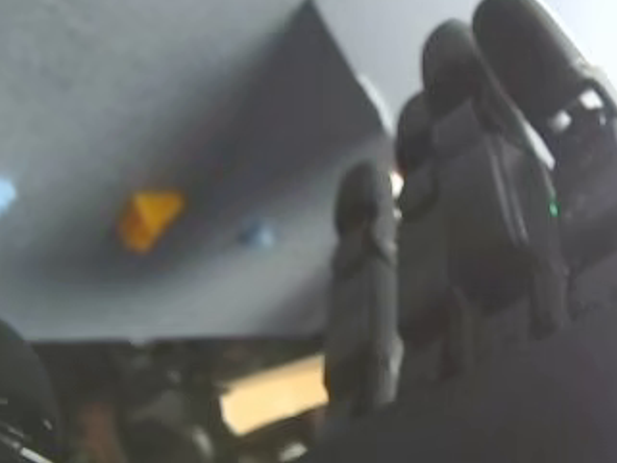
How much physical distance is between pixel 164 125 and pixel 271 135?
78 millimetres

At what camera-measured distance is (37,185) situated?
354 mm

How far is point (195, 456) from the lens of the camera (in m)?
2.780

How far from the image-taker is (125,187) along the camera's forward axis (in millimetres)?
393

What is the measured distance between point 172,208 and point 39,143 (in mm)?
106

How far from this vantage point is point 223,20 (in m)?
0.304

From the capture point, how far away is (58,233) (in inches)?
15.96

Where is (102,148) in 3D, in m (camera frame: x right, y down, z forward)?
(-0.106, -0.042, 0.350)

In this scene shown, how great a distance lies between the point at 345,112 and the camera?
0.425 metres

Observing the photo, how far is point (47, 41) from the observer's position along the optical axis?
0.273 meters

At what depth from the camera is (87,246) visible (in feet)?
1.433

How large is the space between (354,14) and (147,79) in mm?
103

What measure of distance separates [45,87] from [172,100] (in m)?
0.063

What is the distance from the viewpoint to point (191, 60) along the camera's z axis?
32.0 cm

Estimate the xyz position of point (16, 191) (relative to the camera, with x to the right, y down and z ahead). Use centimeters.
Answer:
(-14.9, -2.0, 35.1)

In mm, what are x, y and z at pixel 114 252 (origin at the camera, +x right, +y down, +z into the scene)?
(-133, 15, 459)
